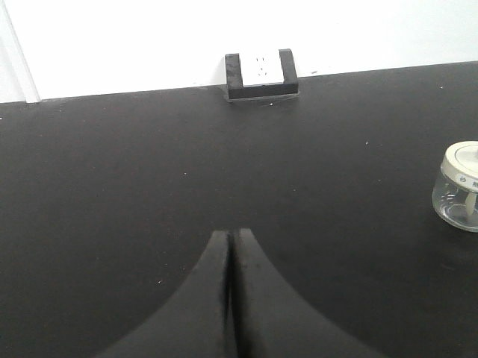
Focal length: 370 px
- Is the tool tip left of the jar located at (455, 190)? Return a boolean.
- True
- fingertips to the jar located at (455, 190), forward component along the gripper's pointing direction only? Reply in plain English.
- Projected onto the approach axis, the distance from the fingertips to the jar located at (455, 190) comes to 257 millimetres.
